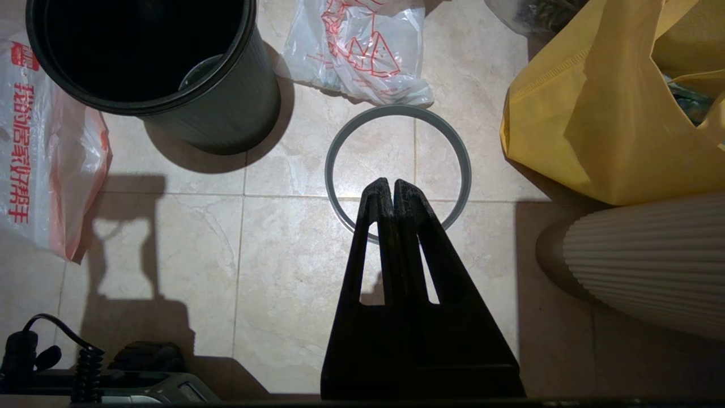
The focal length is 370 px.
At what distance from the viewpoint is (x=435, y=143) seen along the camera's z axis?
0.65 metres

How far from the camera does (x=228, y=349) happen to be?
0.61m

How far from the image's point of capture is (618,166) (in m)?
0.47

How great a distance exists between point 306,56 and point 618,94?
0.48 meters

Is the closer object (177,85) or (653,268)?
(653,268)

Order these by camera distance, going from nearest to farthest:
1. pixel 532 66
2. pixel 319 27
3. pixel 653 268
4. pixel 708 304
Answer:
pixel 708 304 < pixel 653 268 < pixel 532 66 < pixel 319 27

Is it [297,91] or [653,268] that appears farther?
[297,91]

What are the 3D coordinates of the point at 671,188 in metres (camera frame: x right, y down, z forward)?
(0.352, -0.012, 0.409)

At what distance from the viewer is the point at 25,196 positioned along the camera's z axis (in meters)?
0.57

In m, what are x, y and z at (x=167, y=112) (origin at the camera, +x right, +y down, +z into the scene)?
(-0.219, -0.098, 0.409)

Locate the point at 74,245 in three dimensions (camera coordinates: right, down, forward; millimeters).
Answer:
(-485, 77, 608)

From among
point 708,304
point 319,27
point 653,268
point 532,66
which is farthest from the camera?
point 319,27

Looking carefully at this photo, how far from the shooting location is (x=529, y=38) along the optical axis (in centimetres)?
66.8

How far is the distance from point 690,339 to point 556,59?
0.53 meters

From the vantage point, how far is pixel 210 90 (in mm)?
417

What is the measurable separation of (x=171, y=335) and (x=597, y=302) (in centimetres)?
71.4

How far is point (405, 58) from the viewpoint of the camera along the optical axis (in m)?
0.61

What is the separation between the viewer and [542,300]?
0.62 metres

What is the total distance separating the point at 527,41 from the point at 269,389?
765 millimetres

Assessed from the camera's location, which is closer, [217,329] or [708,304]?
[708,304]

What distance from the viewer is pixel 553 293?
2.036 feet

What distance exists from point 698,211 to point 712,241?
4.0cm

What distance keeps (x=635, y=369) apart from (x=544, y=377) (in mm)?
156
